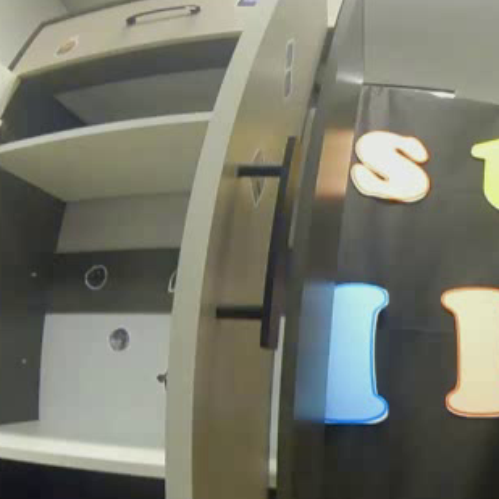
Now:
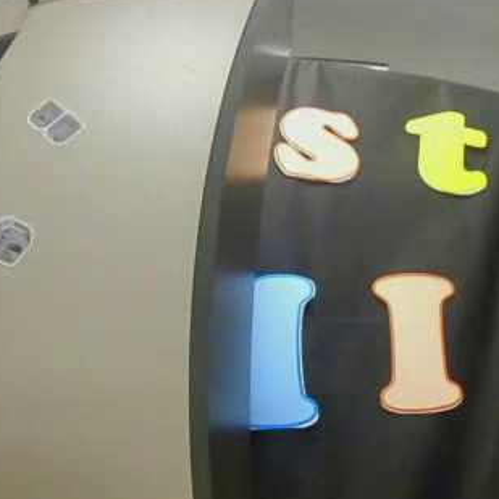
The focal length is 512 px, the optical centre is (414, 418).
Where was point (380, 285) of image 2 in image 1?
[448, 297]
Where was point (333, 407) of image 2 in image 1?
[402, 407]
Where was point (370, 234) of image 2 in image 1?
[440, 250]
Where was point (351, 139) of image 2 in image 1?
[421, 162]
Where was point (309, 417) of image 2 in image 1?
[379, 414]
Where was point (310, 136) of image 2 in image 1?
[384, 158]
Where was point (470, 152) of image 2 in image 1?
out of view
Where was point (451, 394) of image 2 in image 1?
out of view
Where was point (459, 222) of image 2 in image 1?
out of view
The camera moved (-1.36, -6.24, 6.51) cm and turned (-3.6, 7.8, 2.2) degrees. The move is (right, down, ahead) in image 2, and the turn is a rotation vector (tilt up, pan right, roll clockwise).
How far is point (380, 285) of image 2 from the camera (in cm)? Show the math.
Same point in image 1: (448, 297)
Lens distortion: too large to triangulate
Depth ≈ 93.7 cm
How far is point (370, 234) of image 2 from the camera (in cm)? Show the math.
Same point in image 1: (440, 250)
Lens distortion: too large to triangulate
Depth ≈ 93.0 cm
